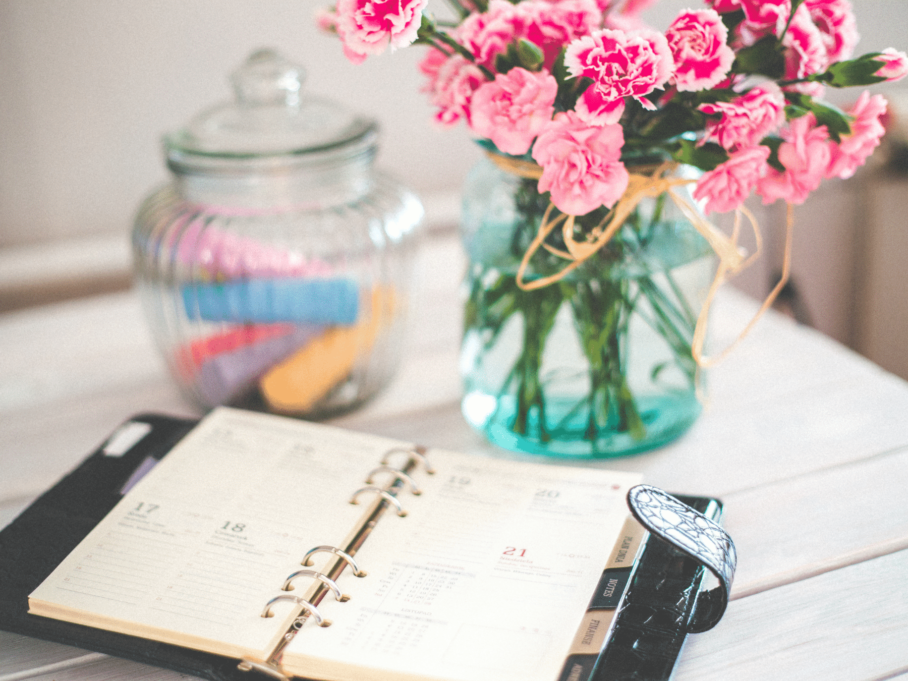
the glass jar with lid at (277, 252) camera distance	61 cm
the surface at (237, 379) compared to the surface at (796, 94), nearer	the surface at (796, 94)
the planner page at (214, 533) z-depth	51 cm
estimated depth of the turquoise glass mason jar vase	55 cm
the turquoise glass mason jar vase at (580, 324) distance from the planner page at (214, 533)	18 cm
